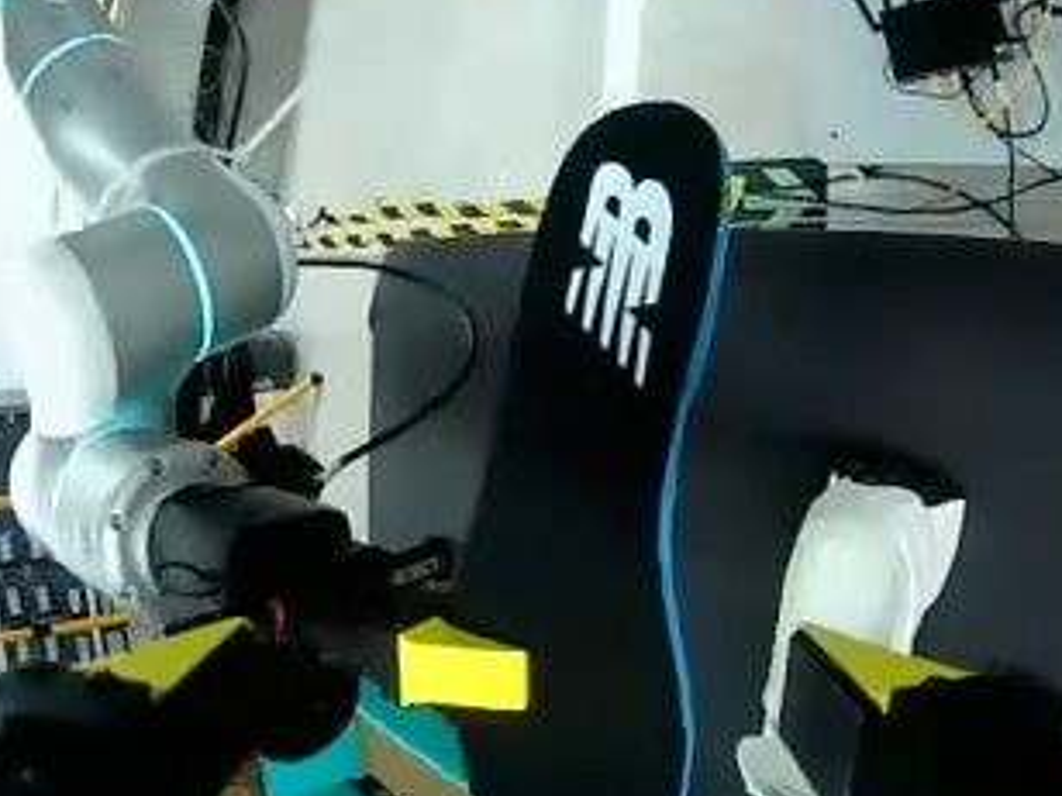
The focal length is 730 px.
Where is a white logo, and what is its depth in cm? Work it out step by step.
Position in the image: (615, 291)
Edge pixels: (604, 350), (633, 180)
Apparent size = sqrt((633 - 604)^2 + (350 - 180)^2) = 172 px
Physical size: about 4.8 cm
Depth = focal length * physical size / apparent size = 730 * 4.8 / 172 = 20.4 cm
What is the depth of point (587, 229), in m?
0.204
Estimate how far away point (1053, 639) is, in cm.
33.1
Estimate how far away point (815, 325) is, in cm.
45.0
